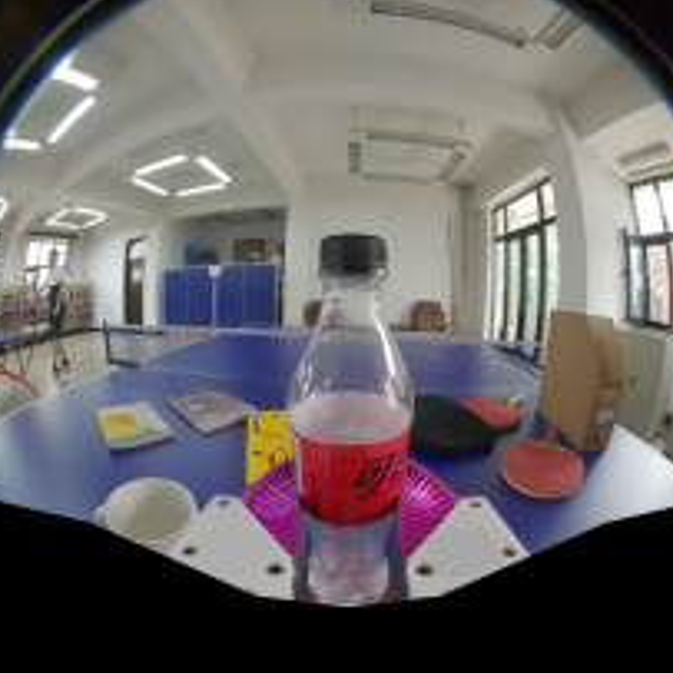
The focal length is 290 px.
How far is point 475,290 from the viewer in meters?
5.687

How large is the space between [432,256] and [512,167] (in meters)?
2.845

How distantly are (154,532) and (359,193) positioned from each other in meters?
6.645

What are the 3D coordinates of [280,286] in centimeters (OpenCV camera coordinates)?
(-124.8, -110.2, 627.8)

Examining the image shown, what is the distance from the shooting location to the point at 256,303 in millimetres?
6072

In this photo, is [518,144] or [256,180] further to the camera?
[256,180]

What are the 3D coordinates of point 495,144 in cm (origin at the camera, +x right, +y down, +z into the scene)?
(246.7, -308.3, 327.3)

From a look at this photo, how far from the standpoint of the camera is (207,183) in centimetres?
510.0

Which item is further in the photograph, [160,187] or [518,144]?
[160,187]

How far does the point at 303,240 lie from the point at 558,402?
18.847 ft

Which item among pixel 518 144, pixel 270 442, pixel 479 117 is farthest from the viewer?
pixel 518 144

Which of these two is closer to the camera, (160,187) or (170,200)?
(160,187)

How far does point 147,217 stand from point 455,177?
7.375 meters

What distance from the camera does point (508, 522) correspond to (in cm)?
24.4

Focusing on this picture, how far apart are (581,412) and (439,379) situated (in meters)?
0.507

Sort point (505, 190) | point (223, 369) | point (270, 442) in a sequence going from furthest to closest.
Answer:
point (505, 190) → point (223, 369) → point (270, 442)

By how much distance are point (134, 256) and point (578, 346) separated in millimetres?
9441

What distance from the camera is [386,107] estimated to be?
113.89 inches

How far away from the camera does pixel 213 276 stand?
6083mm

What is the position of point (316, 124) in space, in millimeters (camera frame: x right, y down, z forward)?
(-332, -3157, 3440)

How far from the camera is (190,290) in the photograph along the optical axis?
6.205 meters

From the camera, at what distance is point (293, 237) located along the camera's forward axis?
5693 millimetres

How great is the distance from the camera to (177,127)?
2292 millimetres
